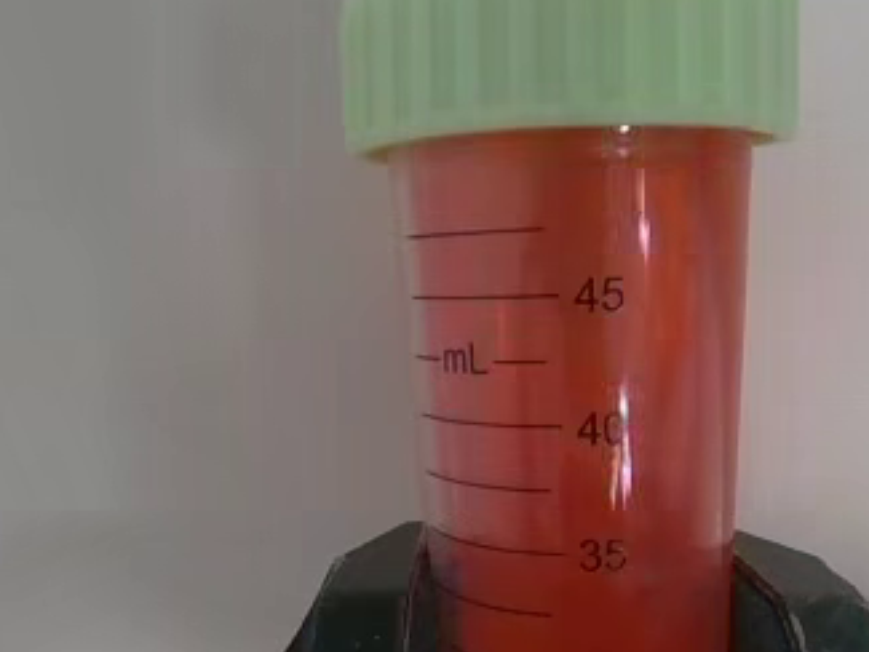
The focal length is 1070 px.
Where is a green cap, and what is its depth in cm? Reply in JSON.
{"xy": [600, 28], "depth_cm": 6.9}
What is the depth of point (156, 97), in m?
0.101
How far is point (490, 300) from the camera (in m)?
0.076
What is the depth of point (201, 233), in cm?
10.3
